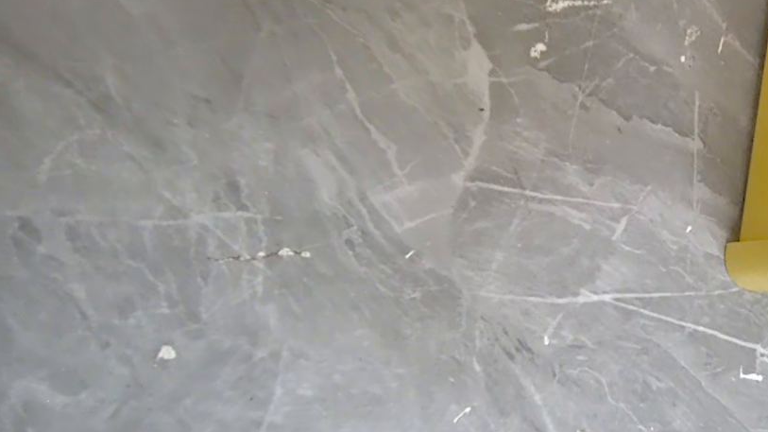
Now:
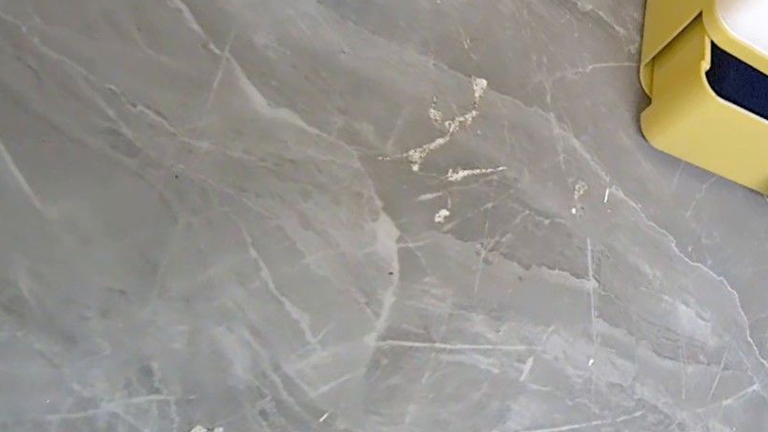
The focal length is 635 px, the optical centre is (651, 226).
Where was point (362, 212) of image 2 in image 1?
[452, 37]
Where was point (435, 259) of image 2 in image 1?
[528, 98]
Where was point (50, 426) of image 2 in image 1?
[143, 231]
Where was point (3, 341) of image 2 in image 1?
[94, 140]
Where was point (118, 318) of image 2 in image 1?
[204, 128]
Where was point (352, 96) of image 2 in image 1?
out of view
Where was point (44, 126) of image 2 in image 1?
out of view
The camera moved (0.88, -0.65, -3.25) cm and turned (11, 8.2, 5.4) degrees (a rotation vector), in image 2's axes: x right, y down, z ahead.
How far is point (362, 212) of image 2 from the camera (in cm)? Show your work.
Match in image 1: (452, 37)
Lens distortion: small, but non-square pixels can throw off triangulation
Estimated depth ≈ 26.9 cm
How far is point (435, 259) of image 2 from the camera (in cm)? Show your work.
Match in image 1: (528, 98)
Lens distortion: small, but non-square pixels can throw off triangulation
Estimated depth ≈ 28.1 cm
